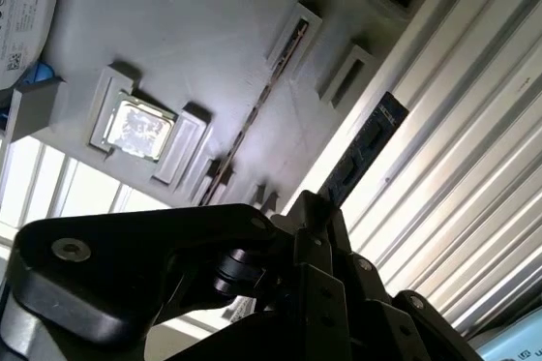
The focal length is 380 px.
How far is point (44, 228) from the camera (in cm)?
7.3
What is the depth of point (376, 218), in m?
0.29
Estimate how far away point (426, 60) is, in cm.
23.0
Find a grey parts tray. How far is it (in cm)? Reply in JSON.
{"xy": [213, 57], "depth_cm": 22.5}
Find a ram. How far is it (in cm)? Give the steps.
Pixel: (363, 151)
Edges: (328, 199), (398, 101)
Size in pixels = √((398 - 328)² + (199 - 101)²) = 120 px
True size ≈ 4.4 cm
Depth = focal length × true size / size in pixels = 380 × 4.4 / 120 = 13.9 cm
